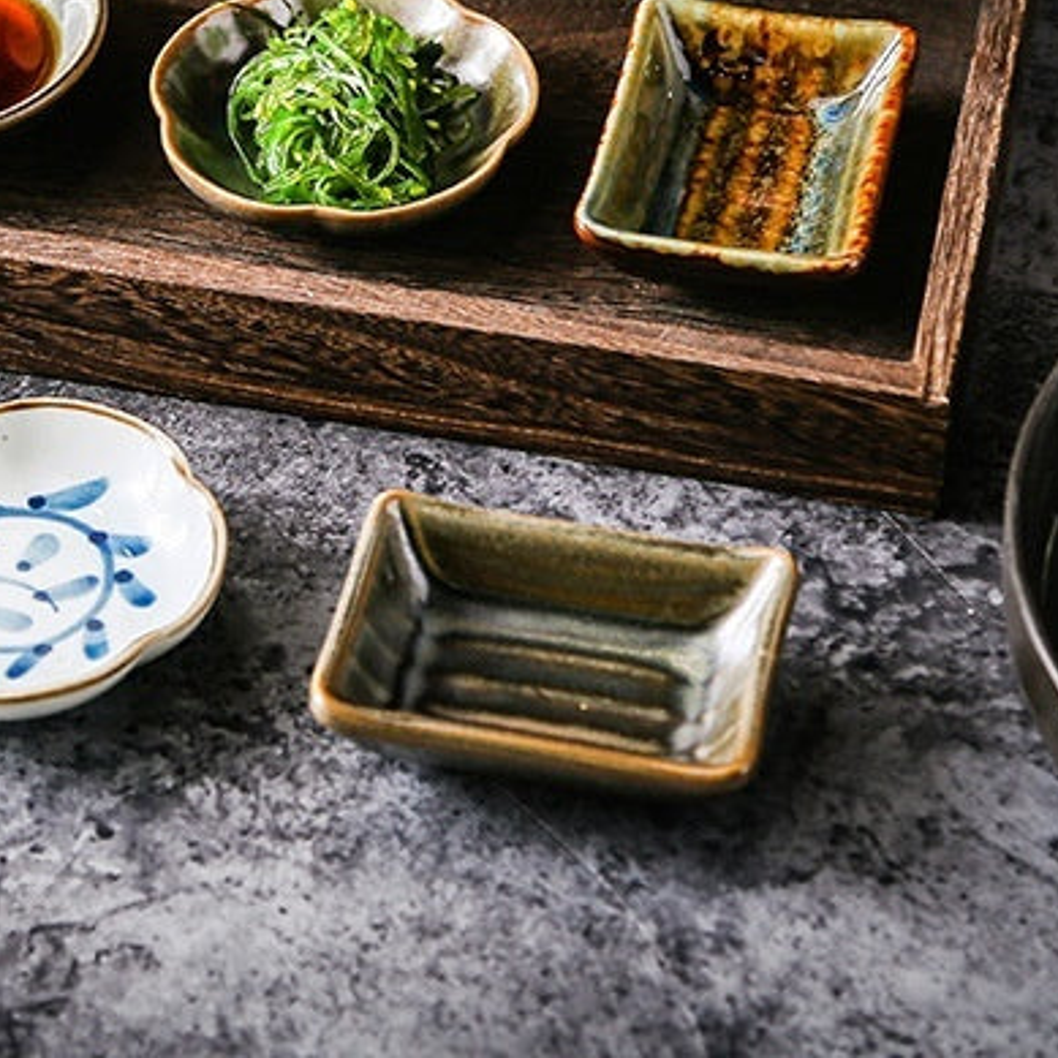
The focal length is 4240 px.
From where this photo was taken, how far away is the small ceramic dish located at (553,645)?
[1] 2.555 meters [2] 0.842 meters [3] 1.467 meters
[2] 0.842 meters
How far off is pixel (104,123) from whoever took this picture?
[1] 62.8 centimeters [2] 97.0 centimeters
[2] 97.0 centimeters
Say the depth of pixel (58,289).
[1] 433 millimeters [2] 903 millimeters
[2] 903 millimeters
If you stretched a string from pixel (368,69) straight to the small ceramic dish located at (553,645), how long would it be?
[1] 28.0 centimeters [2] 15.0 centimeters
[2] 15.0 centimeters
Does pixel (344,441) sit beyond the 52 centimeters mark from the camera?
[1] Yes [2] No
[1] Yes
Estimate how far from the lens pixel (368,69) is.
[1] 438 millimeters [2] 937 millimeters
[2] 937 millimeters
